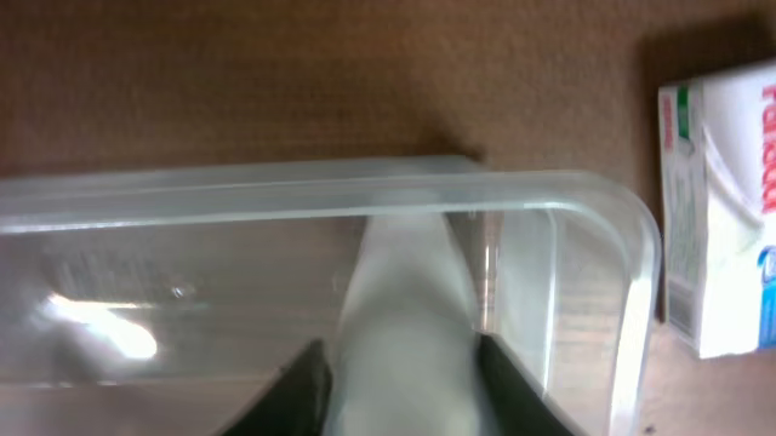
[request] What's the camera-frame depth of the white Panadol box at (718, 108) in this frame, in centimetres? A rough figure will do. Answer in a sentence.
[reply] Its depth is about 14 centimeters.
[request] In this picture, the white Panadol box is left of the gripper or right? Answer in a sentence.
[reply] I'm going with right.
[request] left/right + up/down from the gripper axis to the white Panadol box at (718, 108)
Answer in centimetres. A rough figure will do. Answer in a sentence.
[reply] It's 12 centimeters right and 5 centimeters up.
